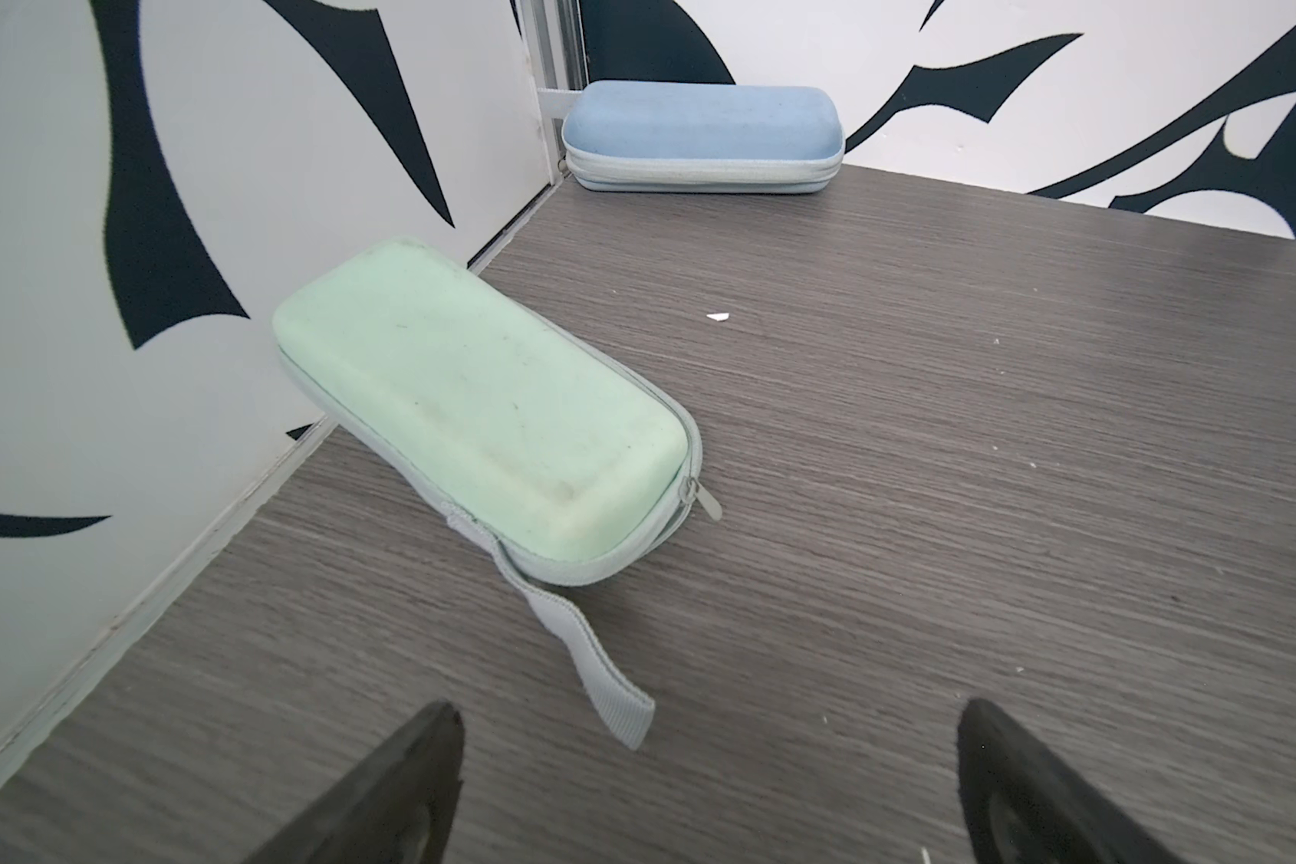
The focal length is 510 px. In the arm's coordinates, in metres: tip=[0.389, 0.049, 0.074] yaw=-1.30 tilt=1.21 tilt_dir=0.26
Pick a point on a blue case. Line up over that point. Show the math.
Blue case: pixel (646, 136)
Spot straight below the gripper: (685, 810)
Offset right in the image ~ -0.025 m
Offset up in the image ~ 0.320 m
Image right, in the arm's axes = (cos(yaw), sin(yaw)) = (cos(-1.30), sin(-1.30)) = (0.267, -0.964)
Image up, in the arm's axes = (-sin(yaw), cos(yaw)) = (0.964, 0.267)
Move = offset right * image right + offset up * image up = -0.025 * (0.267, -0.964) + 0.320 * (0.964, 0.267) = (0.302, 0.110) m
New position = tip + move = (0.389, 0.049) + (0.302, 0.110) = (0.691, 0.159) m
Length of the move = sqrt(0.302**2 + 0.110**2) = 0.321 m
Lined up to begin with (within 0.02 m)? 0.321 >= 0.02, so no
